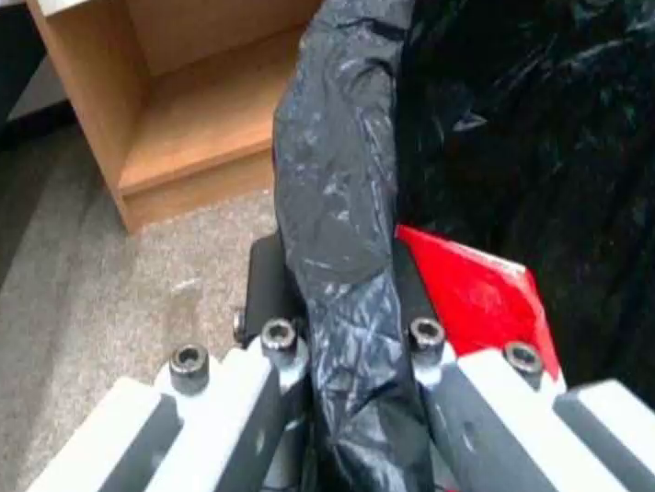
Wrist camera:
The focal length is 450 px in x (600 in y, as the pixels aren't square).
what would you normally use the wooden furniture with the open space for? it's normally used for storing things or putting them on a shelf.
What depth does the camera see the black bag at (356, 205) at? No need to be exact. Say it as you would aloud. ten centimetres
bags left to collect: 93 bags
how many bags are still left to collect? 93 bags left
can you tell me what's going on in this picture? a gripper with white and grey fingers is reaching in from the bottom, with crinkly black plastic running between its fingers. there's more dark shiny plastic on the right, with something glossy and red next to it. a light wood piece of furniture with an open shelf sits on a speckled grey-beige floor at the upper left.
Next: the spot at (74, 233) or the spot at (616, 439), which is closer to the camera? the spot at (616, 439)
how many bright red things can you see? there's one bright red thing.
